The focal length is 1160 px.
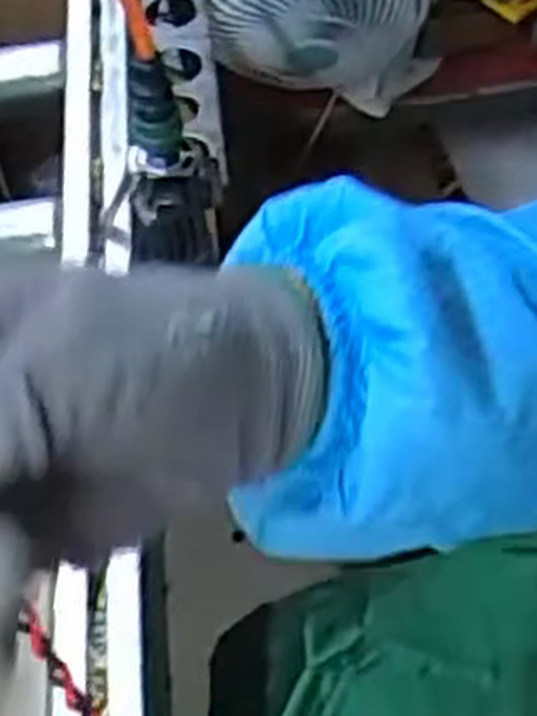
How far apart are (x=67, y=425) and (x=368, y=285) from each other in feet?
0.325

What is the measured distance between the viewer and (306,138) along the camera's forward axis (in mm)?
1236

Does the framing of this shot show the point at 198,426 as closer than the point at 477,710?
Yes

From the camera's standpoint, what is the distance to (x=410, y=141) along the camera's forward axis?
4.276 ft

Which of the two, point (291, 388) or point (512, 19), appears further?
point (512, 19)

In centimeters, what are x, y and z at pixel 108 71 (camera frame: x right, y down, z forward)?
(-10.5, -18.8, 75.2)

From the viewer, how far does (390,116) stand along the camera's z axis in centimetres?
124.7

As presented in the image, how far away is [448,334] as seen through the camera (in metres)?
0.343

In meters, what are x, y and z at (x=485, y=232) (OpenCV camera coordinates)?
(0.070, -0.041, 0.371)

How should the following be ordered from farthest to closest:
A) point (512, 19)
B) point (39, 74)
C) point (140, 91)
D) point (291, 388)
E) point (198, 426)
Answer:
point (512, 19) > point (39, 74) > point (140, 91) > point (291, 388) > point (198, 426)

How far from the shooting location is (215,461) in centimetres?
30.3

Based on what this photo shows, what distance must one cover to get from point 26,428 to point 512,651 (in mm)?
401

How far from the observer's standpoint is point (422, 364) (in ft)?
1.038

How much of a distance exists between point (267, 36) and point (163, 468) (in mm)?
804

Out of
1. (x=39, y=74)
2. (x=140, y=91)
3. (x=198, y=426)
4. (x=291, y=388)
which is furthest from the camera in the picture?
(x=39, y=74)

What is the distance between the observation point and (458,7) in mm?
1222

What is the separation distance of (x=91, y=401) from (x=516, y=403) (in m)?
0.134

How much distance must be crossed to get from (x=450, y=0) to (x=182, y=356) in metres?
1.037

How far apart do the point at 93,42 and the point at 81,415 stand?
519 mm

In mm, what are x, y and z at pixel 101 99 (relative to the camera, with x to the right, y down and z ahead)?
(-107, -165, 736)

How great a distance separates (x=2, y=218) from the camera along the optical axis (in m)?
0.703

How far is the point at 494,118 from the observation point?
1.272m
